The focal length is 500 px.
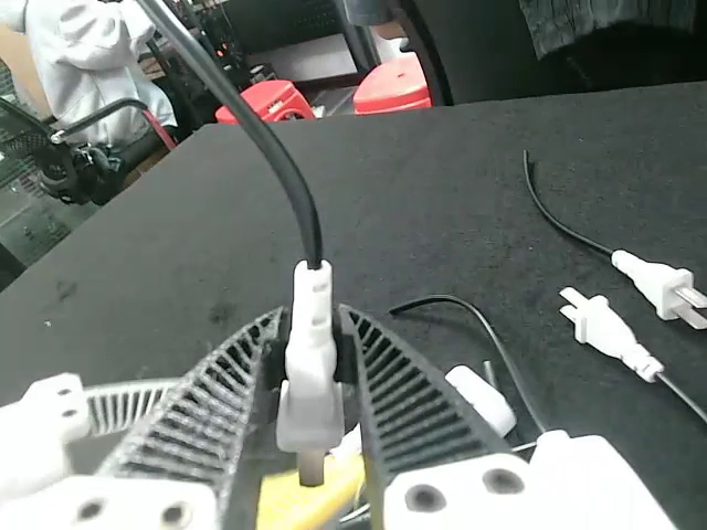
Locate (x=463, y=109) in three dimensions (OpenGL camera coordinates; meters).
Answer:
(0.108, 0.138, -0.469)

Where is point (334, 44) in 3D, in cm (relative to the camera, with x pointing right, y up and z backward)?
(-5.4, 87.4, -206.4)

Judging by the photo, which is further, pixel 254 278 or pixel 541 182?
pixel 254 278

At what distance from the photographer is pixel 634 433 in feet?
0.638

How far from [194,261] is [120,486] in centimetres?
39.4

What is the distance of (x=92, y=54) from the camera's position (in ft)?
4.749

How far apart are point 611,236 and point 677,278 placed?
2.28 inches

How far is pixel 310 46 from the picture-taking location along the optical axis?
2.113 m

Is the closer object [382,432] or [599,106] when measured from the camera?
[382,432]

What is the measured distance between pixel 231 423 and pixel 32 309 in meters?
0.519

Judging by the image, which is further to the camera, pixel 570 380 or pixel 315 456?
pixel 570 380

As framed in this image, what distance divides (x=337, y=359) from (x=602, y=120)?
12.95 inches

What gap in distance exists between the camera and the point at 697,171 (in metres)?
0.287

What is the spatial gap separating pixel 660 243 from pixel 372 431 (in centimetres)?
23.2

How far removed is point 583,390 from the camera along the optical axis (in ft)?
0.707

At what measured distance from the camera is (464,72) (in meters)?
0.559

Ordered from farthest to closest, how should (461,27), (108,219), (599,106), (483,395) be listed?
(108,219)
(461,27)
(599,106)
(483,395)

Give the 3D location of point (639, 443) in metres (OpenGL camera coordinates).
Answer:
(0.111, -0.071, -0.191)

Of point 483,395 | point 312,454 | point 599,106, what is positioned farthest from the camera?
point 599,106

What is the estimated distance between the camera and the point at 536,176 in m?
0.345

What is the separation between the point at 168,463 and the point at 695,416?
0.641 feet

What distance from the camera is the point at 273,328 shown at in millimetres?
121

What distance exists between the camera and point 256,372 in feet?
0.347
